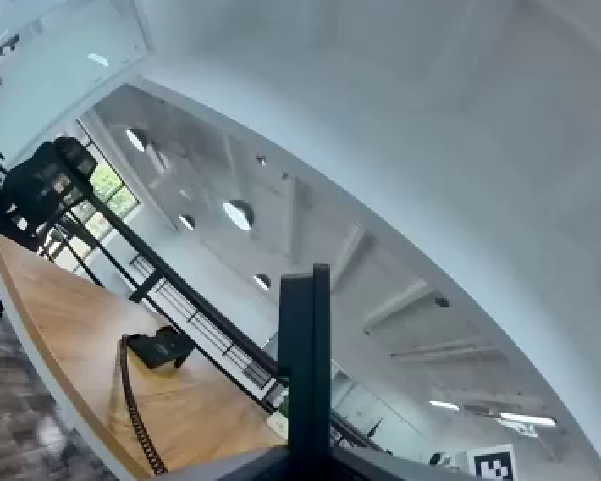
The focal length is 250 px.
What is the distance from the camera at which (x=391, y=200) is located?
178.9cm

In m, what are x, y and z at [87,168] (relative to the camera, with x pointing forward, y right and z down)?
(1.594, -1.513, -0.613)

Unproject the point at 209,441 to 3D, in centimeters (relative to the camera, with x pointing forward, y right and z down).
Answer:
(43.5, -21.2, 43.7)

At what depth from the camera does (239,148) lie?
4.873 metres

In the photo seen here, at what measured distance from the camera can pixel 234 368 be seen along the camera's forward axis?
19.383 feet

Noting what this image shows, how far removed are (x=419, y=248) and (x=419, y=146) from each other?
1005mm

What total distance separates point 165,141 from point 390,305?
6000 mm

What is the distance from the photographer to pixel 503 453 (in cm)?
15.9

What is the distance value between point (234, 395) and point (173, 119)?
19.517ft

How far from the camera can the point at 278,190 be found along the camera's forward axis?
16.817 feet

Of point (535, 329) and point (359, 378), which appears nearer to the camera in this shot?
point (535, 329)

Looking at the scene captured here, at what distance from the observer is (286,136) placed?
2034 mm

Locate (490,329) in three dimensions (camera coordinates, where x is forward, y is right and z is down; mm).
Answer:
(1466, 1330, 540)

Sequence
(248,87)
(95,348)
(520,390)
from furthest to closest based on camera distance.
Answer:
(520,390) > (248,87) > (95,348)

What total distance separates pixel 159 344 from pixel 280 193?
469.3 centimetres

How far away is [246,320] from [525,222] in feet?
20.594

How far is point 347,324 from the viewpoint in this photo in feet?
21.205

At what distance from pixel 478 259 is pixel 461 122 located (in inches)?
53.70

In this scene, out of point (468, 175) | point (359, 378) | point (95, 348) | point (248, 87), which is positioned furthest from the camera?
point (359, 378)

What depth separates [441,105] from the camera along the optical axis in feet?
7.409

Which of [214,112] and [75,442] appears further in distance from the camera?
[214,112]

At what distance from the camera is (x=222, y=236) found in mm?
7214

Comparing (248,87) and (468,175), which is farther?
(248,87)
